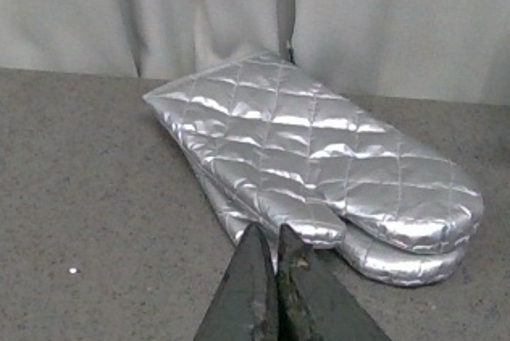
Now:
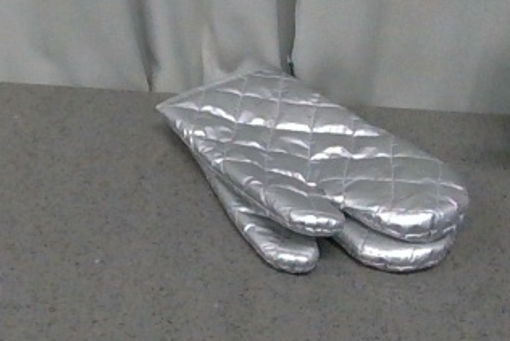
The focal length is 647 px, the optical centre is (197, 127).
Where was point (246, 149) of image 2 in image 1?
[239, 146]
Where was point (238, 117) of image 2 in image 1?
[231, 109]
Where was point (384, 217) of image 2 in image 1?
[390, 227]
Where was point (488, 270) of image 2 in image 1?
[502, 284]
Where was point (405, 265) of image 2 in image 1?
[412, 280]
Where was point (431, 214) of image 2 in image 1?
[442, 224]
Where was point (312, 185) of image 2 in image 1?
[311, 187]
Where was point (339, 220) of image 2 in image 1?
[340, 230]
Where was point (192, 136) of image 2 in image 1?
[181, 131]
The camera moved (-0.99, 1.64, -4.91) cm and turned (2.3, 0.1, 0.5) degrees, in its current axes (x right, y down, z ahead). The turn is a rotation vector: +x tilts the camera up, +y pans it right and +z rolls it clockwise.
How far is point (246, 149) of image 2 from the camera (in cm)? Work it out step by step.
In image 1: (239, 146)
Lens distortion: small
With the camera's turn undone = (239, 146) rotated by (-2.3, -0.1, -0.5) degrees = (238, 172)
Shift in y = 172 - 149 = 23 px
Pixels from centre = 172 - 127 = 45 px
Depth = (focal length * move down - pixels from centre * move ahead) / shift = (647 * 1.64 - 45 * (-4.91)) / 23 = (1061.08 - (-220.95)) / 23 = 1282.03 / 23 = 55.7 cm
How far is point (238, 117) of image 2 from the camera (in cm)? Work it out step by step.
In image 1: (231, 109)
Lens distortion: small
With the camera's turn undone = (231, 109) rotated by (-2.3, -0.1, -0.5) degrees = (230, 135)
Shift in y = 135 - 117 = 18 px
Pixels from centre = 135 - 127 = 8 px
Depth = (focal length * move down - pixels from centre * move ahead) / shift = (647 * 1.64 - 8 * (-4.91)) / 18 = (1061.08 - (-39.28)) / 18 = 1100.36 / 18 = 61.1 cm
